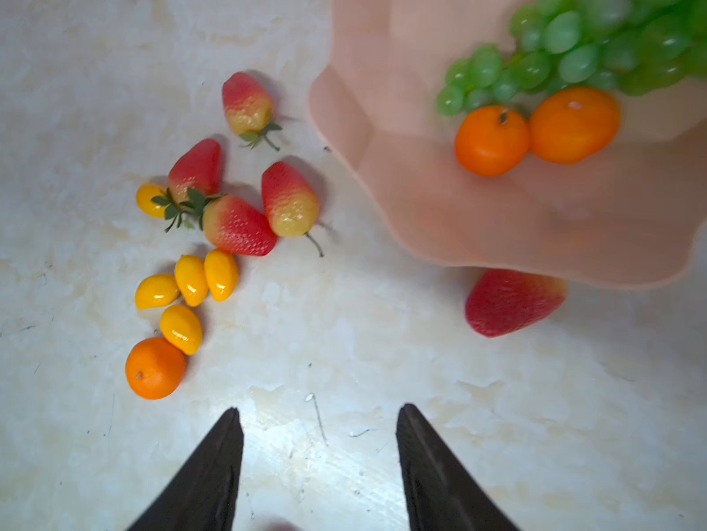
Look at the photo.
### How much extra depth does the spot at pixel 85,402 have over the spot at pixel 541,240 in millimetres? Just the number.
61

### If I'm looking through this camera, how far away is the spot at pixel 219,447 in millimetres? Just the number.
76

### is the spot at pixel 169,27 further away than 200 millimeters from cam
Reply YES or NO.
YES

### What distance separates the spot at pixel 476,488 from the camera in millimetres? Just the number.
69

